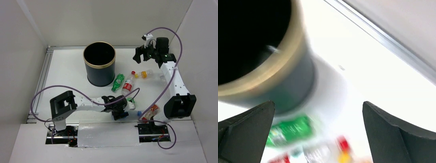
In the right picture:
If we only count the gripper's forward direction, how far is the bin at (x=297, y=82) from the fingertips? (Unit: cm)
12.8
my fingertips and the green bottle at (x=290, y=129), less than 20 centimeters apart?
no
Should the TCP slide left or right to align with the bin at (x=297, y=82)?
left
